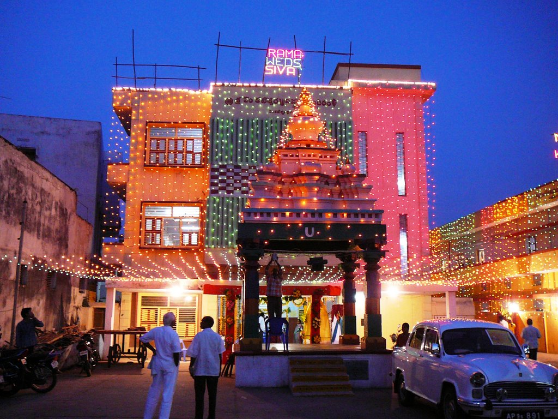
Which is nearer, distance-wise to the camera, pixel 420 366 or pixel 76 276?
pixel 420 366

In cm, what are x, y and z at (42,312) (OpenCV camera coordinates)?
(-771, 336, 1812)

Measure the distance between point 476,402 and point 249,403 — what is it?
4661 mm

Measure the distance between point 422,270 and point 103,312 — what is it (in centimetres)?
1544

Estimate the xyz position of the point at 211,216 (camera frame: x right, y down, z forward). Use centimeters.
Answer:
(-297, 32, 2438)

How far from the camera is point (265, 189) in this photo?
573 inches

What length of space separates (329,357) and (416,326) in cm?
320

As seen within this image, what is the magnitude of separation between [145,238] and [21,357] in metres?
13.0

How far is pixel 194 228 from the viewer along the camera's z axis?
81.4ft

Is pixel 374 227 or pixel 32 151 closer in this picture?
pixel 374 227

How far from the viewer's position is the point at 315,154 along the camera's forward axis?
15.6m

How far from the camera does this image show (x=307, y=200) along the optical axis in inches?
561

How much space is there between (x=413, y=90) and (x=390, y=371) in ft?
52.8

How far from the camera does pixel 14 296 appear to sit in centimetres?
1541

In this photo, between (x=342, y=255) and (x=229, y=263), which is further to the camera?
(x=229, y=263)

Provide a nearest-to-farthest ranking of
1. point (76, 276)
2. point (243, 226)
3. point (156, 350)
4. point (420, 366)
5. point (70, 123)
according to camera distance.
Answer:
point (156, 350), point (420, 366), point (243, 226), point (76, 276), point (70, 123)

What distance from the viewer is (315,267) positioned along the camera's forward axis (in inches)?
640

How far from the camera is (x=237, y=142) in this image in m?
25.1

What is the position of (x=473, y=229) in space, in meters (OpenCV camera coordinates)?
(11.74, 1.20, 33.62)

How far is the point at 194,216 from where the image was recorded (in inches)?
979

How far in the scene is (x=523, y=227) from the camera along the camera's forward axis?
27.5 meters

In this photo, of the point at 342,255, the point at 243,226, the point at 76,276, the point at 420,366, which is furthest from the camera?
the point at 76,276

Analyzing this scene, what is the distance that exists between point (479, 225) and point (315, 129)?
65.3 feet
